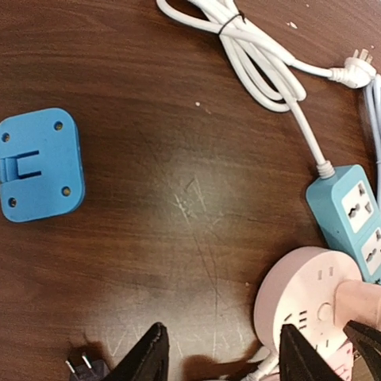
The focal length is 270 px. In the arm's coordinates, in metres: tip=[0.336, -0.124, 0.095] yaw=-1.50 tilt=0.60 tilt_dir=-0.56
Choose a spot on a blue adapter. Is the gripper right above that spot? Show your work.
Blue adapter: at (38, 165)
Going straight down, the gripper lands at: (174, 280)
Gap right in the image ≈ -0.088 m
Gap up in the image ≈ 0.073 m
Image right, in the arm's axes = (cos(yaw), sin(yaw)) = (cos(-1.50), sin(-1.50)) = (0.071, -0.997)
Image up, in the arm's axes = (-sin(yaw), cos(yaw)) = (0.997, 0.071)
Move = gap right × image right + gap up × image up = -0.088 × (0.071, -0.997) + 0.073 × (0.997, 0.071) = (0.067, 0.093) m
Target = tip + move = (0.336, -0.124) + (0.067, 0.093) = (0.403, -0.031) m
Distance to move = √(0.067² + 0.093²) = 0.115 m
Lined up (within 0.02 m)? 0.115 ≥ 0.02, so no
